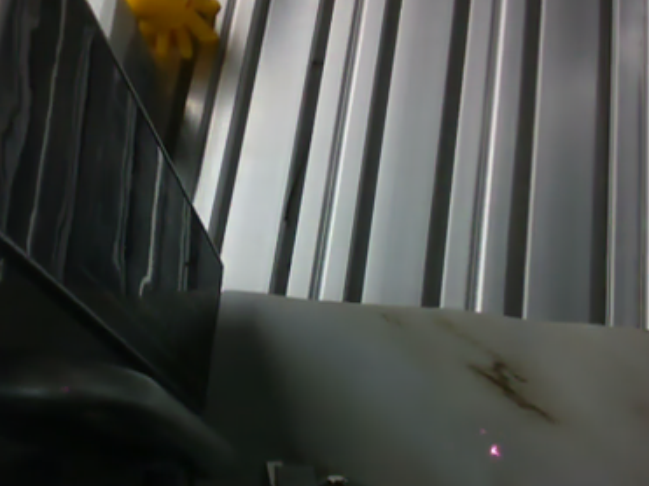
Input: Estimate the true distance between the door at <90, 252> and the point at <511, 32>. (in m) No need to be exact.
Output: 0.33
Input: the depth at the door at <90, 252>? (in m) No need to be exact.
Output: 0.22
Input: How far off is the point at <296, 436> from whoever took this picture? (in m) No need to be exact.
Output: 0.39
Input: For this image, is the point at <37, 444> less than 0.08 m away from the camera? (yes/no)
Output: no
